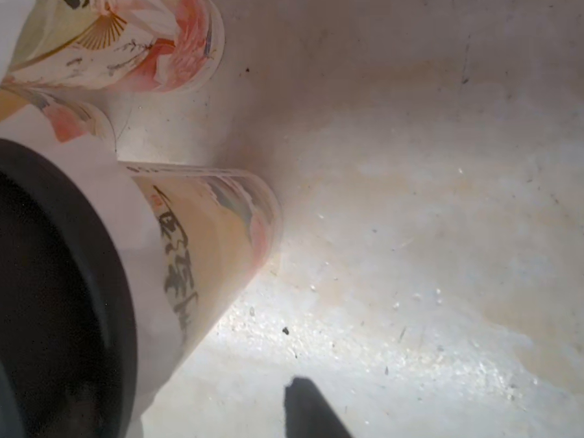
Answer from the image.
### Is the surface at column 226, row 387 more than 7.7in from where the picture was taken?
yes

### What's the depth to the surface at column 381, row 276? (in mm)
It's about 248mm away.

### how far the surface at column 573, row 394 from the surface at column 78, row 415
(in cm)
It comes to 23.0cm.

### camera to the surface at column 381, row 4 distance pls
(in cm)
22.6cm or so.

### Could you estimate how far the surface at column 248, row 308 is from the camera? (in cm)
Maybe 26.7cm.

